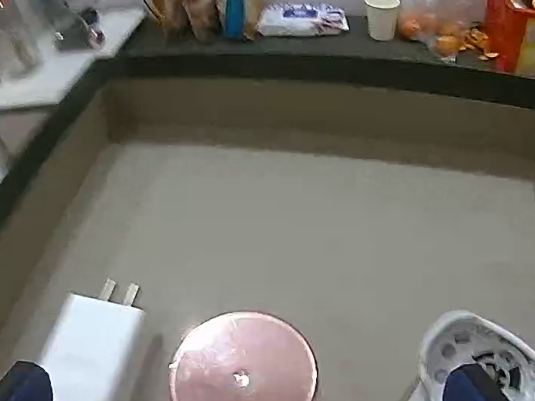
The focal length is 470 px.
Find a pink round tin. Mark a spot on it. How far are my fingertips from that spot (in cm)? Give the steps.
Where the fingertips would meet: at (248, 365), depth ≈ 12.9 cm
Pink round tin: at (242, 371), depth ≈ 13.7 cm
Forward = object depth - fingertip depth = 13.7 - 12.9 = 0.8 cm
Right of the fingertips ≈ -0.2 cm
Down from the fingertips ≈ 0.4 cm
Distance = √(forward² + right² + down²) = √(0.8² + (-0.2)² + 0.4²) = 0.9 cm
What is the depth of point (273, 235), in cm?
23.7
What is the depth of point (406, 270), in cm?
21.2
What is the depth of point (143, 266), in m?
0.24
